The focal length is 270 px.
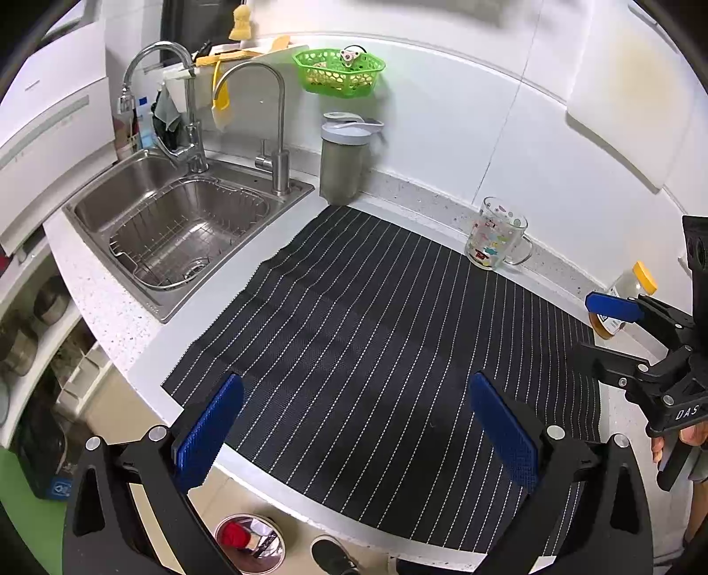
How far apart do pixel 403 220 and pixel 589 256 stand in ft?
1.321

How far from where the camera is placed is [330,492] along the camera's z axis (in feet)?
0.715

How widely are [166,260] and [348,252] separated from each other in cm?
46.0

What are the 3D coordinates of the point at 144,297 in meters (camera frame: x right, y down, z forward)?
(-0.311, -0.003, 0.310)

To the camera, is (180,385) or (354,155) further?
(354,155)

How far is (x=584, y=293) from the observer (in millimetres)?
444

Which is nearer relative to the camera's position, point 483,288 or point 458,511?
point 458,511

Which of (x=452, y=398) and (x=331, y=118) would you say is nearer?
(x=452, y=398)

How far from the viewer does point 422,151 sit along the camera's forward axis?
44.3 cm

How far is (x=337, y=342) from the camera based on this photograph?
0.326m

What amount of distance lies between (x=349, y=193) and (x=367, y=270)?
18.5cm

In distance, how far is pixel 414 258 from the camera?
0.440 m

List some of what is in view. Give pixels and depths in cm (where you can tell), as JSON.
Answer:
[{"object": "steel sink", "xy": [177, 226], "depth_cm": 55.8}, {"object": "black striped mat", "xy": [376, 336], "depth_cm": 33.7}, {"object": "green basket", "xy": [339, 71], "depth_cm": 29.8}, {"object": "printed glass mug", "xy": [498, 235]}, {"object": "shoe", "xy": [332, 555]}, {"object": "yellow lid", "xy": [645, 278]}]

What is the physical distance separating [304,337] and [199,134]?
569 millimetres

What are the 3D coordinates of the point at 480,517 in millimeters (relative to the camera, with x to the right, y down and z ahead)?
(139, 245, 207)

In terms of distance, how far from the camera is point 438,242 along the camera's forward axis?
479 mm

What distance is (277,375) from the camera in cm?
28.7

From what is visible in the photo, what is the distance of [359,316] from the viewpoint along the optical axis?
0.346 m
